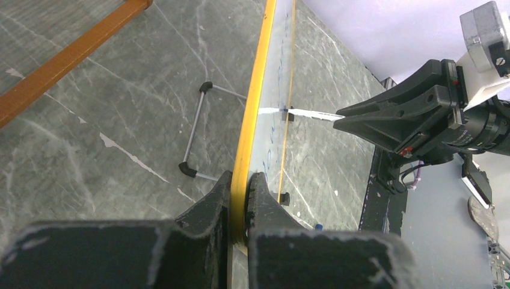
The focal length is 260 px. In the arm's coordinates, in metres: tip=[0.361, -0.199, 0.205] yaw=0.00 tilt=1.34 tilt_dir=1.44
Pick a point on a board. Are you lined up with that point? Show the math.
Board: pixel (257, 144)
Going straight down, the gripper lands at: (163, 219)
Gap right in the picture ≈ -0.005 m, after correcting for the viewing angle (in raw pixels, the point is right of the landing spot)
Gap up in the picture ≈ 0.010 m
Picture right, in the arm's axes = (cos(yaw), sin(yaw)) = (cos(0.00), sin(0.00)) = (1.000, 0.000)
Picture up, in the arm's axes = (-sin(yaw), cos(yaw)) = (0.000, 1.000)
Move = gap right × picture right + gap up × picture up = -0.005 × (1.000, 0.000) + 0.010 × (0.000, 1.000) = (-0.005, 0.010) m
Target = tip + move = (0.361, -0.199) + (-0.005, 0.010) = (0.356, -0.189) m
Distance to move = √((-0.005)² + 0.010²) = 0.011 m
Lined up (within 0.02 m)? 0.011 < 0.02, so yes
